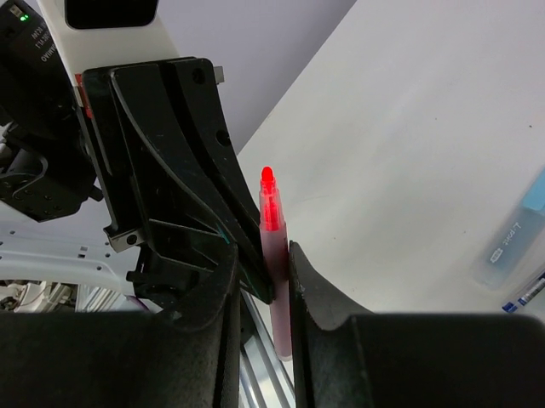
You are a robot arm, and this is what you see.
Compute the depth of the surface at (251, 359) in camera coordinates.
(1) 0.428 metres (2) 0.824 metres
(1)

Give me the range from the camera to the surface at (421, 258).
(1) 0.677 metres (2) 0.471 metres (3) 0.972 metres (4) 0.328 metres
(4)

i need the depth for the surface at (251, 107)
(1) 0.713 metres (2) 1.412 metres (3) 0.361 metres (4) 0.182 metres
(1)

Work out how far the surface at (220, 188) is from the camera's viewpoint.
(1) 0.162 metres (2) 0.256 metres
(1)

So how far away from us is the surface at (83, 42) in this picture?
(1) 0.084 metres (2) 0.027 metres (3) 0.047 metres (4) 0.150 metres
(4)

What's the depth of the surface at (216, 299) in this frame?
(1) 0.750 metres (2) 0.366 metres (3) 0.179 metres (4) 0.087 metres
(4)

